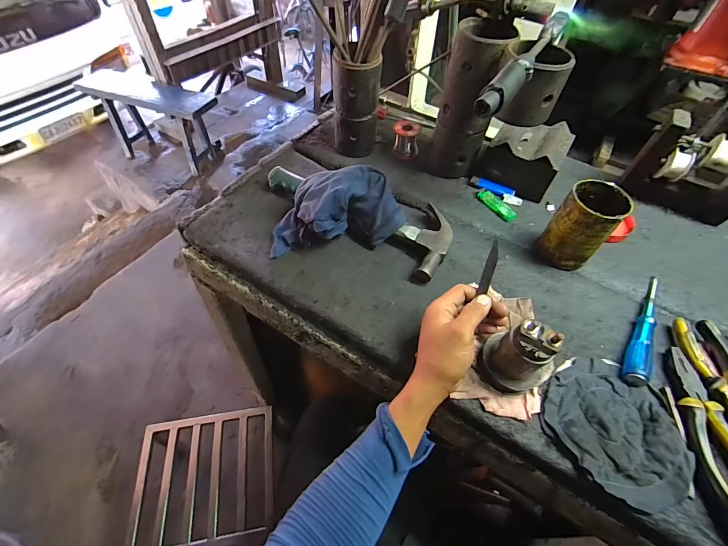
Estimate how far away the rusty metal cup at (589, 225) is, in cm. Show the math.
Opposite edges: (617, 185), (545, 262)
Actual size: about 15.3 cm
Size in the image = sqrt((617 - 545)^2 + (262 - 185)^2) = 105 px
Focal length: about 350 px
Depth = focal length * actual size / size in the image = 350 * 15.3 / 105 = 51.0 cm
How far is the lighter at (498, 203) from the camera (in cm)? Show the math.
Opposite edges: (478, 191), (514, 219)
Actual size: about 7.9 cm
Size in the image = sqrt((514 - 478)^2 + (219 - 191)^2) = 46 px
Depth = focal length * actual size / size in the image = 350 * 7.9 / 46 = 60.1 cm
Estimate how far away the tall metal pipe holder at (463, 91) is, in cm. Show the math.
Opposite edges: (492, 18), (439, 177)
Actual size: about 27.8 cm
Size in the image = sqrt((492 - 439)^2 + (177 - 18)^2) = 168 px
Depth = focal length * actual size / size in the image = 350 * 27.8 / 168 = 57.9 cm
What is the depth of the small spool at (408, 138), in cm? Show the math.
Opposite edges: (405, 120), (405, 160)
Actual size: about 8.0 cm
Size in the image = 160 - 120 = 40 px
Depth = focal length * actual size / size in the image = 350 * 8.0 / 40 = 70.0 cm
